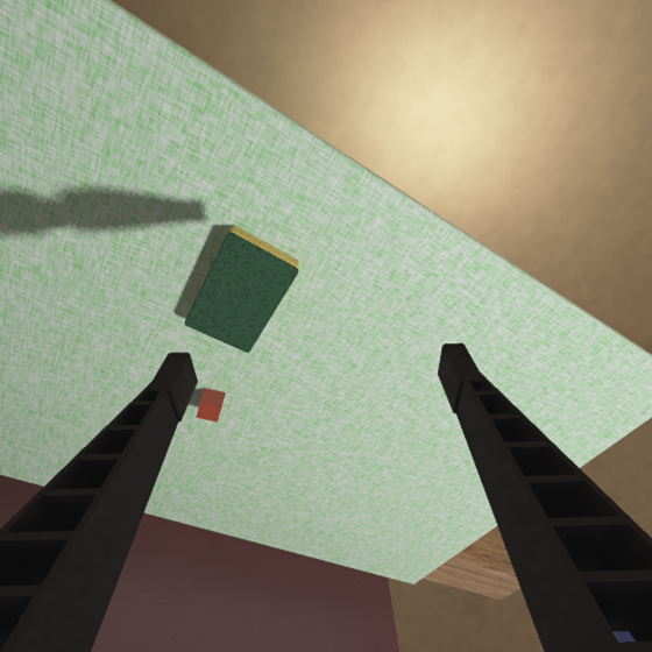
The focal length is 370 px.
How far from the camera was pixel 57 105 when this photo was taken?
280 mm

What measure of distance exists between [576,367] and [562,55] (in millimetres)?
1065

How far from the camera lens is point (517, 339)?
41.1cm

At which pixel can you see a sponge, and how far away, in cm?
[242,290], 33.9 cm

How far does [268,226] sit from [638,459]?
2539 mm

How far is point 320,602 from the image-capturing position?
2.237ft

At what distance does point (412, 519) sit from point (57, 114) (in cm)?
66.5

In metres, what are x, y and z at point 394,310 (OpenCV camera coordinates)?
(0.071, -0.016, 0.386)

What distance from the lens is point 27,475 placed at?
504 mm

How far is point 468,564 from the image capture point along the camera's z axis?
1.58 metres

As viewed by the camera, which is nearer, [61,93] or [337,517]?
[61,93]

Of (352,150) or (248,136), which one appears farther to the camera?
(352,150)

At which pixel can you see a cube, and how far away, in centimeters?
(211, 404), 41.5 centimeters

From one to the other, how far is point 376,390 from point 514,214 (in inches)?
43.50

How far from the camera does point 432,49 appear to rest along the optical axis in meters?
1.01

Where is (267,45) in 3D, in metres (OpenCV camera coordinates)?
(-0.159, -0.757, 0.996)

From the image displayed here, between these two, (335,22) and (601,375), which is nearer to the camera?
(601,375)

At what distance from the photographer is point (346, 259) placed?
354 mm

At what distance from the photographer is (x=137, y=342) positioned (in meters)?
0.40
